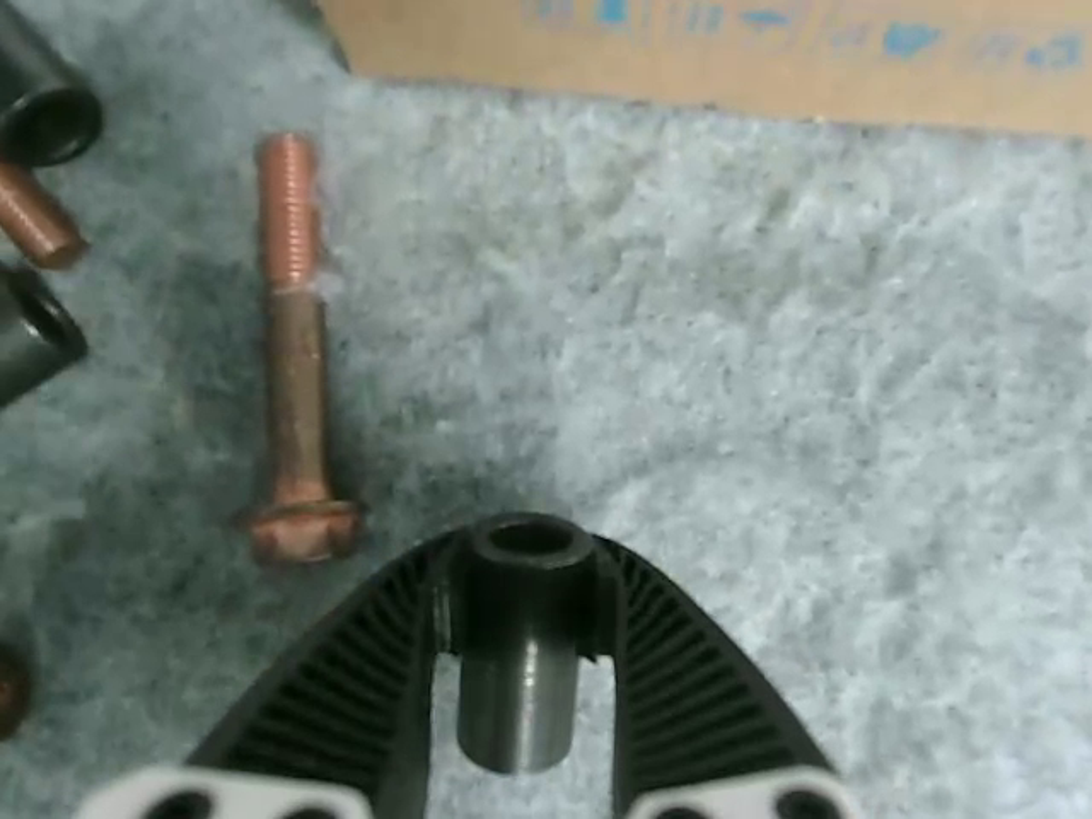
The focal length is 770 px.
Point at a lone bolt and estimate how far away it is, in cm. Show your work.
Pixel: (299, 342)
Opposite edges: (304, 562), (313, 149)
Span in the image = sqrt((313 - 304)^2 + (562 - 149)^2) = 413 px
True span: about 7.2 cm
Distance = focal length * true span / span in the image = 770 * 7.2 / 413 = 13.4 cm
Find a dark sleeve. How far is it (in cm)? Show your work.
Pixel: (521, 674)
Opposite edges: (523, 514), (523, 772)
Span in the image = 772 - 514 = 258 px
True span: about 3.6 cm
Distance = focal length * true span / span in the image = 770 * 3.6 / 258 = 10.7 cm
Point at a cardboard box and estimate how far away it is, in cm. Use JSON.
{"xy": [717, 52], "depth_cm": 12.2}
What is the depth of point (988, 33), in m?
0.112
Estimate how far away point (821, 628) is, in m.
0.131
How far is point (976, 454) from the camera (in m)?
0.135
